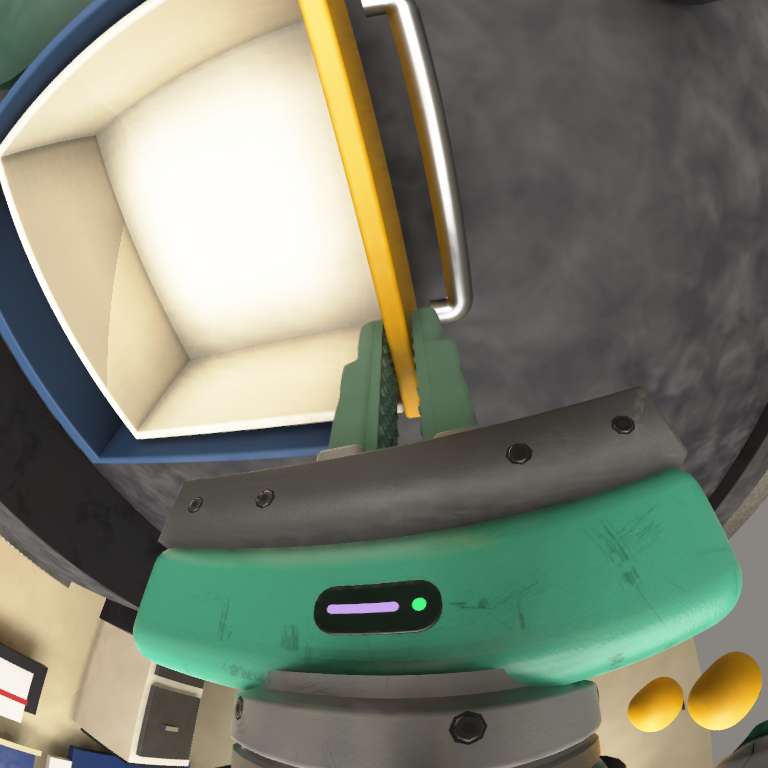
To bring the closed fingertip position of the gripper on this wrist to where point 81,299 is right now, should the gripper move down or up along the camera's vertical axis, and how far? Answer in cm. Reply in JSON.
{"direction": "up", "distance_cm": 2.5}

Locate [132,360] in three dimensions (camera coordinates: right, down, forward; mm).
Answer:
(-155, -14, 178)

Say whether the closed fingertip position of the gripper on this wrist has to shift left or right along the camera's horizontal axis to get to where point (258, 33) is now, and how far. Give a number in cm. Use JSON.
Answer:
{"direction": "left", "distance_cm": 7.0}

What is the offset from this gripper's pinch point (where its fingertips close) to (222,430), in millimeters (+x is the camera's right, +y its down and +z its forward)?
(-90, 45, 14)

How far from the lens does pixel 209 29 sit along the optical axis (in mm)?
82

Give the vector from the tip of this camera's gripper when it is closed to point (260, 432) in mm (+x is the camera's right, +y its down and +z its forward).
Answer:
(-69, 45, 15)

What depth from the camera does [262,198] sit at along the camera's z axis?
0.544 feet

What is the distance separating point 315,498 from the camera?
6.4 centimetres

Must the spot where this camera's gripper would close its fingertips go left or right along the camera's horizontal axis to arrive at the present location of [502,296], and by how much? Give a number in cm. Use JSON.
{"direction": "right", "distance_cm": 6.5}

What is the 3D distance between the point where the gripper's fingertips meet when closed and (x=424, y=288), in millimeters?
68

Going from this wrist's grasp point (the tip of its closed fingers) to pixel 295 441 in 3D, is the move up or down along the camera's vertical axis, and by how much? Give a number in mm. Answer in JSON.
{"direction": "down", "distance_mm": 48}

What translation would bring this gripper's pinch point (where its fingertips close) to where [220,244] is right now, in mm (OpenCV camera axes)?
(-105, -61, 31)

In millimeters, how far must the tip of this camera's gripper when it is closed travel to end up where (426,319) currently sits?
21

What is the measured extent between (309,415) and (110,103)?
203 mm

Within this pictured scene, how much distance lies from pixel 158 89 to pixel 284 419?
20.3 centimetres

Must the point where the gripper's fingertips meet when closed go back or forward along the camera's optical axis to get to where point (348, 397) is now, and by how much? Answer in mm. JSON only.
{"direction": "back", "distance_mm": 42}

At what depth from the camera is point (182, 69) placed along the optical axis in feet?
0.36

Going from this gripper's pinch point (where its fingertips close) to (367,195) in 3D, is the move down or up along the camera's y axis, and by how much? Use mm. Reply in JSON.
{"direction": "up", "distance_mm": 35}

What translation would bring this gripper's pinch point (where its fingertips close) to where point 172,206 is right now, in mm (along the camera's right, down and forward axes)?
(-135, -85, 15)

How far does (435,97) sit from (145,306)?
206 millimetres
